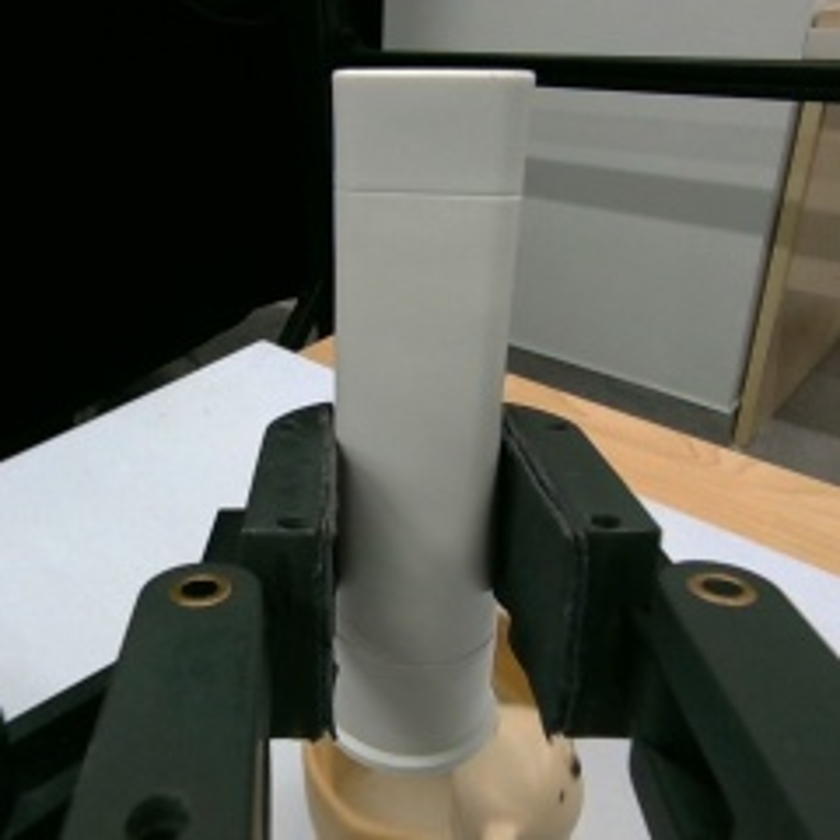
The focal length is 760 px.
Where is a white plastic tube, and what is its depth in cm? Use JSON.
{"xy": [428, 124], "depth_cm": 7.3}
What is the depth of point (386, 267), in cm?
7.9
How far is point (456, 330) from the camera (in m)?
0.080
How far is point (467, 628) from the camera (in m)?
0.095
